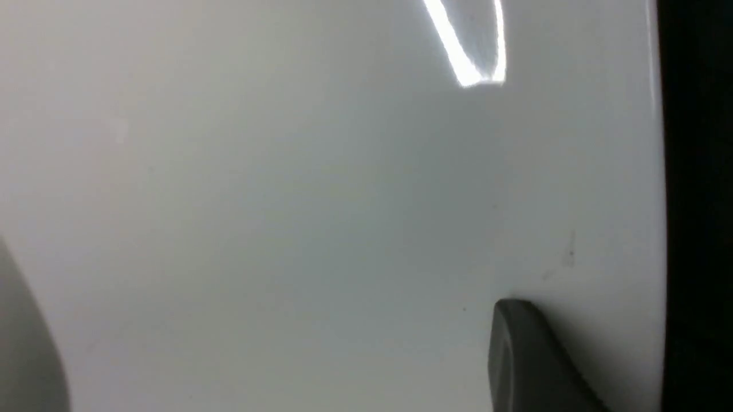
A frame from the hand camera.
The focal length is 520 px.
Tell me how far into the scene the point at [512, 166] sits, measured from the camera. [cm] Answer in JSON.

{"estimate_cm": 11.7}

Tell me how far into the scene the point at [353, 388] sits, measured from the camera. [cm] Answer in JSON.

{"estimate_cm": 14.4}

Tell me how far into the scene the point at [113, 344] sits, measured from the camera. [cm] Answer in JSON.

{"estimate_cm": 17.2}

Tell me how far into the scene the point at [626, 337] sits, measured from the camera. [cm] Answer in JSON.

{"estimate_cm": 10.2}

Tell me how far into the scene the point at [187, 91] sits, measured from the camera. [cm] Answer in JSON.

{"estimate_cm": 14.1}

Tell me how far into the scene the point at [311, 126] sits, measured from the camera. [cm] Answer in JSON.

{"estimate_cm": 13.1}

